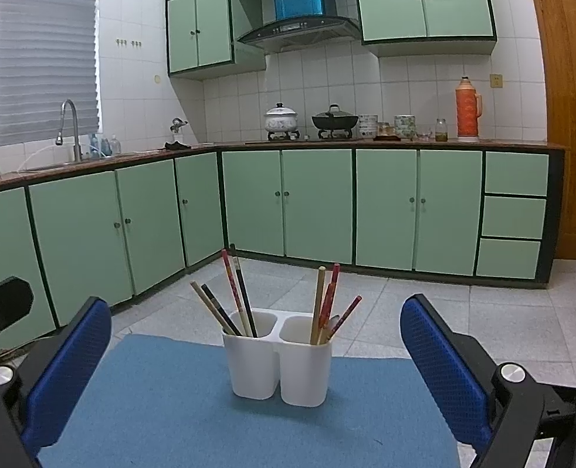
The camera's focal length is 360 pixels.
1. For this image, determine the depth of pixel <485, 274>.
About 1778 mm
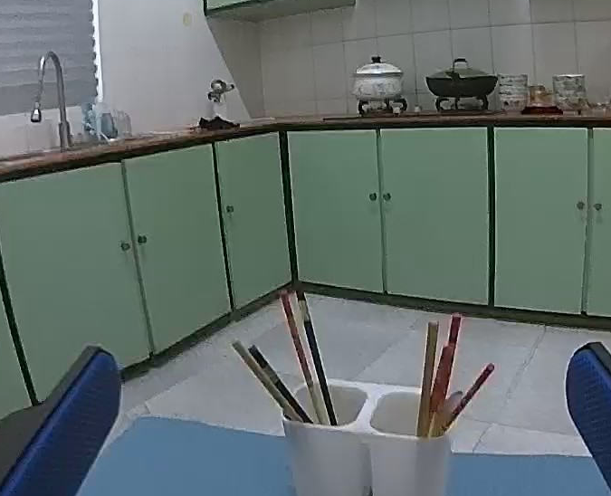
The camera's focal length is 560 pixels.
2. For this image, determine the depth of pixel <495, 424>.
About 1396 mm
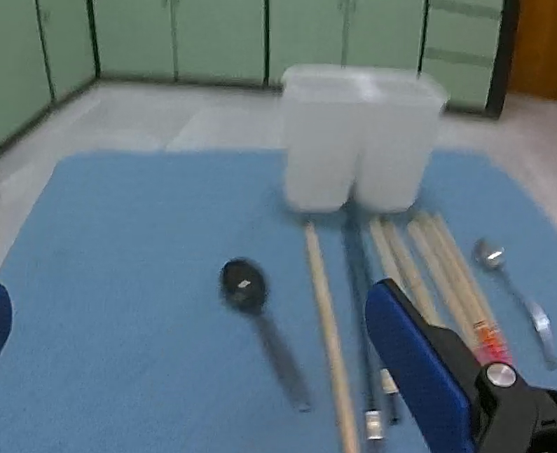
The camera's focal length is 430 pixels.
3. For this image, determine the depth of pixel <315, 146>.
About 375 mm
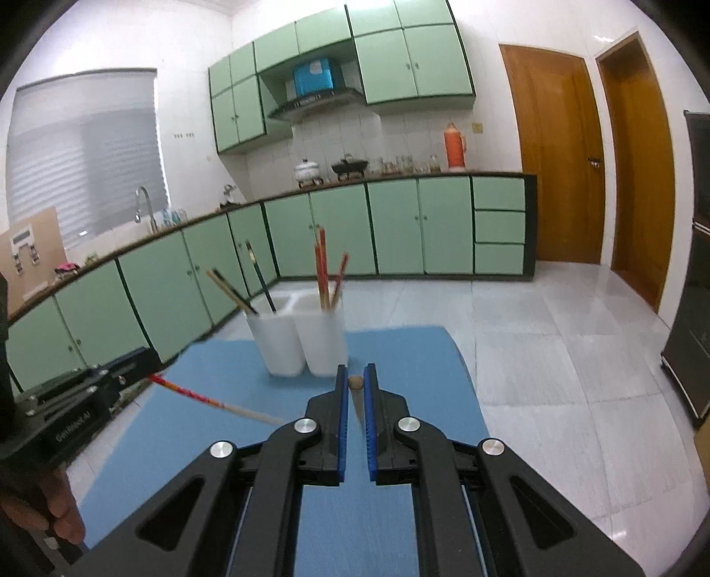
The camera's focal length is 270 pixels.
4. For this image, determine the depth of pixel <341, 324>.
About 387 mm
